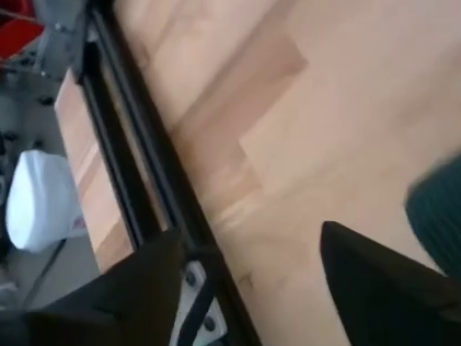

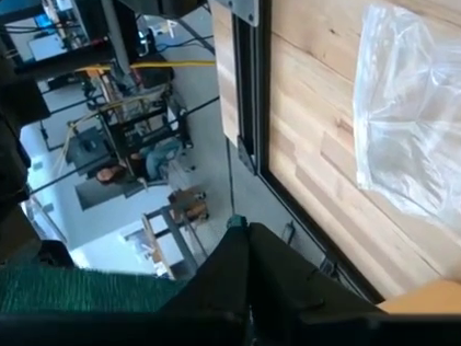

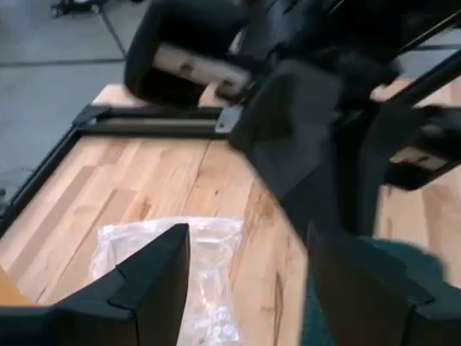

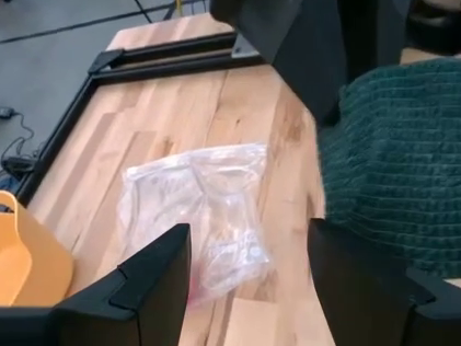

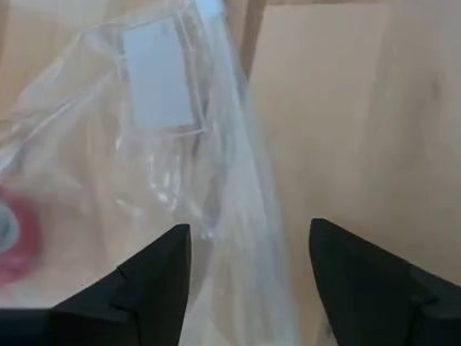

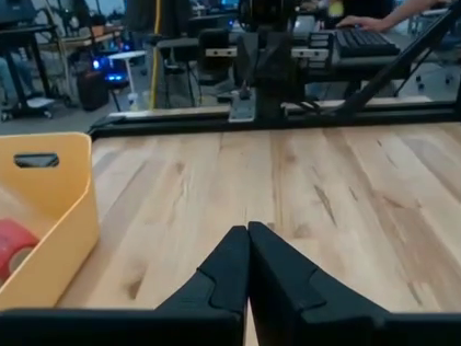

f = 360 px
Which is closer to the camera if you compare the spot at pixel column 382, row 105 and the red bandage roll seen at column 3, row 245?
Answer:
the red bandage roll seen at column 3, row 245
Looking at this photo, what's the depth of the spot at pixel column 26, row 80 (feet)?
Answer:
12.4 feet
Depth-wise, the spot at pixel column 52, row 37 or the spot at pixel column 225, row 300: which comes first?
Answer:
the spot at pixel column 225, row 300
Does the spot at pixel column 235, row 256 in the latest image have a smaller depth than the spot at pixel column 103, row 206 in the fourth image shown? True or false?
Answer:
true
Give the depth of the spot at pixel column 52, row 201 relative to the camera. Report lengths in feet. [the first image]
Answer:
4.5 feet
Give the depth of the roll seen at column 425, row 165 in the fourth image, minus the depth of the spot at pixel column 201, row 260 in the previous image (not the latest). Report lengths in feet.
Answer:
-0.2 feet
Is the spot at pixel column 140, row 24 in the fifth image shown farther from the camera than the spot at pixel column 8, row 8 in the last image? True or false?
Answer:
false
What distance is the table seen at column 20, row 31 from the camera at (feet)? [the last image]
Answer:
11.6 feet
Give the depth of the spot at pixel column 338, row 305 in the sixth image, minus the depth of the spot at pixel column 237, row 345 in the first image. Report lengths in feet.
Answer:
-0.5 feet
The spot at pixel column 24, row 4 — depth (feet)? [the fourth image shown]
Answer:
12.6 feet
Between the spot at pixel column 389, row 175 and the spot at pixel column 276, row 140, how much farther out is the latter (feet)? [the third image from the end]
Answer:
1.2 feet
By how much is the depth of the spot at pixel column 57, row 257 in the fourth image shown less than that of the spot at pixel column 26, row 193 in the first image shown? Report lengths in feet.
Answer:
3.2 feet
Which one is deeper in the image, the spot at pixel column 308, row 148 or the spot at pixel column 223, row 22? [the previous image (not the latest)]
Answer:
the spot at pixel column 223, row 22
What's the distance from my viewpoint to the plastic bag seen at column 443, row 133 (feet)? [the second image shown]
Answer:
1.0 feet
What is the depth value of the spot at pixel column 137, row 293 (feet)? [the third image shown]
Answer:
0.2 feet
